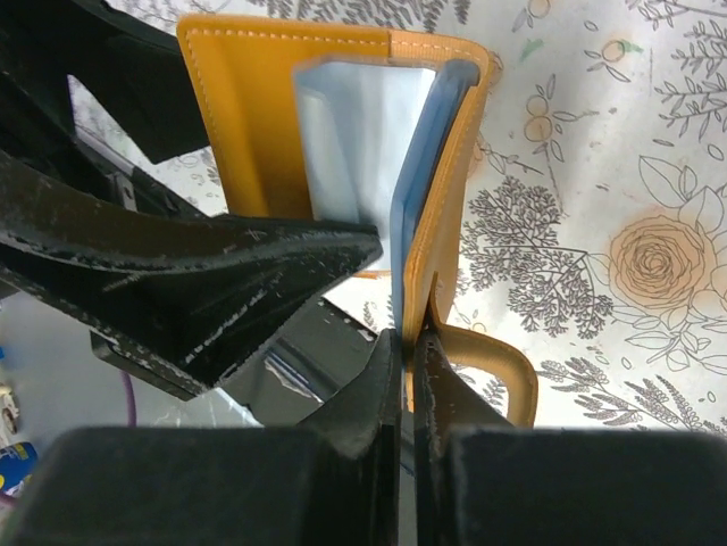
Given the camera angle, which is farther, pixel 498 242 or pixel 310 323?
pixel 310 323

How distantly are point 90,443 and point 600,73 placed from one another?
8.65 inches

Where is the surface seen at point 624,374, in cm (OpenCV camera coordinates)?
(11.6, 4.5, 20.8)

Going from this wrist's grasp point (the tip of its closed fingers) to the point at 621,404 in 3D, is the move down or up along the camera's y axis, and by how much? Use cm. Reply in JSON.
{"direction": "down", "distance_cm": 3.9}

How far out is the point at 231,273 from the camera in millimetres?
160

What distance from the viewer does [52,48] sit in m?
0.19

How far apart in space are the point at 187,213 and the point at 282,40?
0.914 ft

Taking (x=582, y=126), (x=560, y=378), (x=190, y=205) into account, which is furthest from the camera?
(x=190, y=205)

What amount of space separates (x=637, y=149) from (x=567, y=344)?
91 mm

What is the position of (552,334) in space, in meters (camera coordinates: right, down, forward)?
(0.090, 0.029, 0.226)

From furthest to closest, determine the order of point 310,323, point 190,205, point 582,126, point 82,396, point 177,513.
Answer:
1. point 82,396
2. point 190,205
3. point 310,323
4. point 582,126
5. point 177,513

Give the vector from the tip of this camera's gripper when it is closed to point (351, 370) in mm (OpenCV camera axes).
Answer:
(-21, 41, 163)

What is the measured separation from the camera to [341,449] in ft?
0.13

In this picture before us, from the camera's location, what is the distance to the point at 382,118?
0.14m

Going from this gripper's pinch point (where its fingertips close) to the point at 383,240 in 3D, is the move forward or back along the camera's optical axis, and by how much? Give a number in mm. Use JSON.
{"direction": "forward", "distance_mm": 37}

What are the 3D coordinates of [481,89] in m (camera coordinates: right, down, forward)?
(0.031, -0.047, 0.125)

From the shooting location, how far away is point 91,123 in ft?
1.51

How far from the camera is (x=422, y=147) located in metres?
0.12

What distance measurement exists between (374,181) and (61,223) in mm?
86

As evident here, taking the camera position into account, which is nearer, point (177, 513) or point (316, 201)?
point (177, 513)

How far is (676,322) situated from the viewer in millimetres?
191

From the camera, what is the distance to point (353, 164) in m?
0.16

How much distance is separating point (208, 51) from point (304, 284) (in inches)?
3.10

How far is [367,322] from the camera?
0.30m

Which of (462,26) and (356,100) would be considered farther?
(462,26)

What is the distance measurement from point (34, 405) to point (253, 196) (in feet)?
2.16

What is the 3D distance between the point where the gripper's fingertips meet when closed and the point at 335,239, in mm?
44
